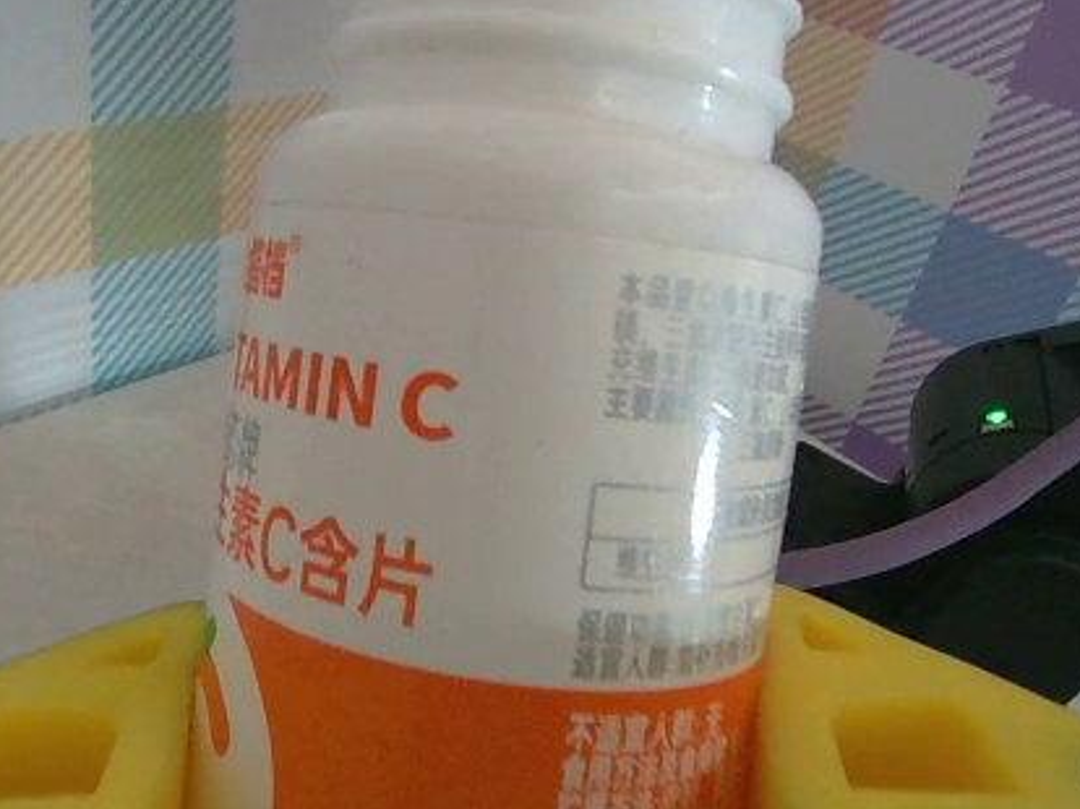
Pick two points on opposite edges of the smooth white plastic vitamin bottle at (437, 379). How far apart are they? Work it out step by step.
Real span ≈ 4.1 cm
Opposite edges: (235, 356), (795, 422)
Apparent span = √((795 - 235)² + (422 - 356)²) = 564 px
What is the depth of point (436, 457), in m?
0.06
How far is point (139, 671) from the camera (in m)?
0.08
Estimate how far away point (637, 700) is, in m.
0.07
